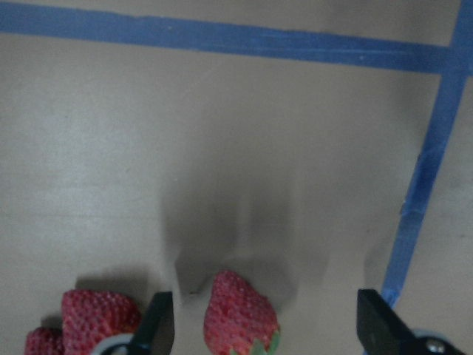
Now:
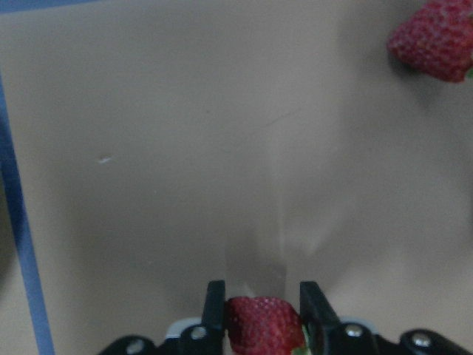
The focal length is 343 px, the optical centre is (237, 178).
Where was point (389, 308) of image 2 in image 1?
out of view
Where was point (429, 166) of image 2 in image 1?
out of view
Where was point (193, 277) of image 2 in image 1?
out of view
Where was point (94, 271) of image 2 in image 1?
out of view
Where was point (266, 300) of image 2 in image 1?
moved
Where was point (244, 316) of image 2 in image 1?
moved
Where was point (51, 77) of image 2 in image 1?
out of view
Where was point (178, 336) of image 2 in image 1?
on the gripper
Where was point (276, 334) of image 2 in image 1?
moved
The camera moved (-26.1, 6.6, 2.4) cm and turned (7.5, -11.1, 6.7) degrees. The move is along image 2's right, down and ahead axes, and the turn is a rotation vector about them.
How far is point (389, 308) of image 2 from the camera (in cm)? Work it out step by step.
Same point in image 1: out of view, so can't triangulate
Estimated depth ≈ 16.0 cm
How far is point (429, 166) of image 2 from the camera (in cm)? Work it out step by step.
Same point in image 1: out of view, so can't triangulate
Estimated depth ≈ 14.5 cm
